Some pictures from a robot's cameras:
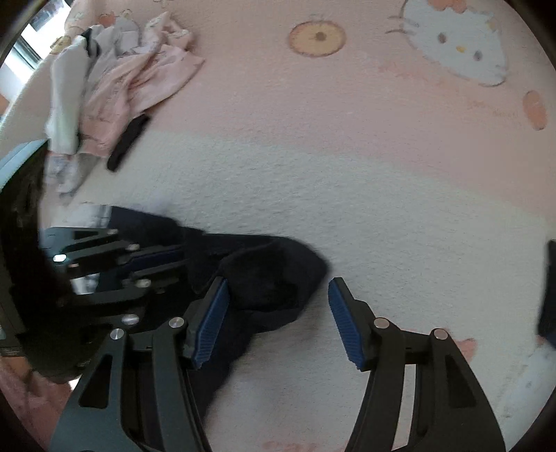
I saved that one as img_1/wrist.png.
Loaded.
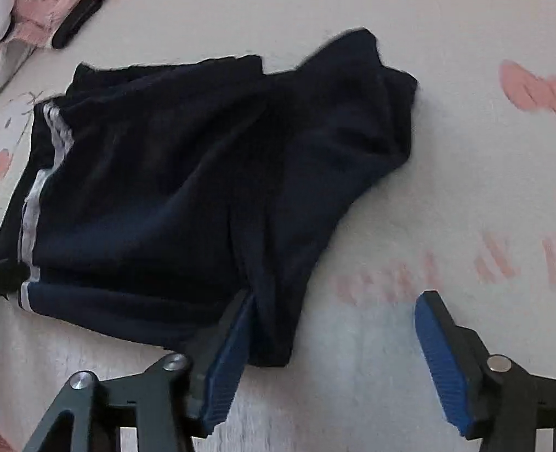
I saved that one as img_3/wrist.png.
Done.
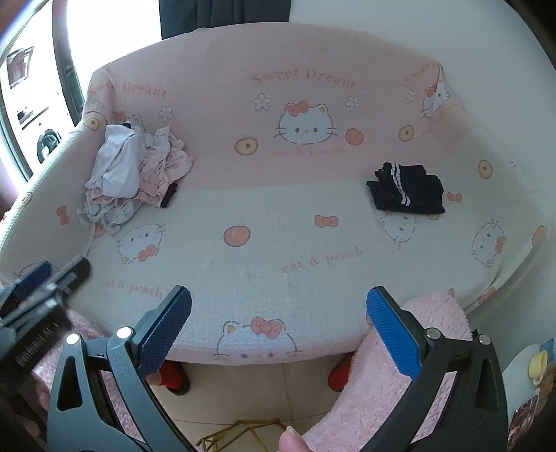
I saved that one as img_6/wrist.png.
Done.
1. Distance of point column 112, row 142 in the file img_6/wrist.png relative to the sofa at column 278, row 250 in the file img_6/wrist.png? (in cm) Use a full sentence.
The 3D distance between the sofa at column 278, row 250 in the file img_6/wrist.png and point column 112, row 142 in the file img_6/wrist.png comes to 54.7 centimeters.
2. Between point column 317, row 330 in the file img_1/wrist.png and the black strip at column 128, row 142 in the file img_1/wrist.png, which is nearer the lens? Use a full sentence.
In the depth comparison of the black strip at column 128, row 142 in the file img_1/wrist.png and point column 317, row 330 in the file img_1/wrist.png, the closer one is point column 317, row 330 in the file img_1/wrist.png.
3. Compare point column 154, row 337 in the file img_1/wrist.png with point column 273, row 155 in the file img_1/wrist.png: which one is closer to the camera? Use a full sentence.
Looking at point column 154, row 337 in the file img_1/wrist.png and point column 273, row 155 in the file img_1/wrist.png, what sits nearer the lens is point column 154, row 337 in the file img_1/wrist.png.
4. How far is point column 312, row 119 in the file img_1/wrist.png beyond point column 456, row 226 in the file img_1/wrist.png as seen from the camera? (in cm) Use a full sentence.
Depth-wise, point column 312, row 119 in the file img_1/wrist.png exceeds point column 456, row 226 in the file img_1/wrist.png by 3.8 centimeters.
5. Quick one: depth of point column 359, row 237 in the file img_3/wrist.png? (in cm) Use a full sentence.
The distance between the camera and point column 359, row 237 in the file img_3/wrist.png comes out to 14.6 centimeters.
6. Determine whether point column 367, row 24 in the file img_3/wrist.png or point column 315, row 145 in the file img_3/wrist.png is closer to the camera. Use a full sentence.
Between point column 367, row 24 in the file img_3/wrist.png and point column 315, row 145 in the file img_3/wrist.png, the lens is nearest to point column 315, row 145 in the file img_3/wrist.png.
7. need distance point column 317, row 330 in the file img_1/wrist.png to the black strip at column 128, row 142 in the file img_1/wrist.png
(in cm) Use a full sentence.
As the crow flies, point column 317, row 330 in the file img_1/wrist.png to the black strip at column 128, row 142 in the file img_1/wrist.png is 23.4 centimeters.
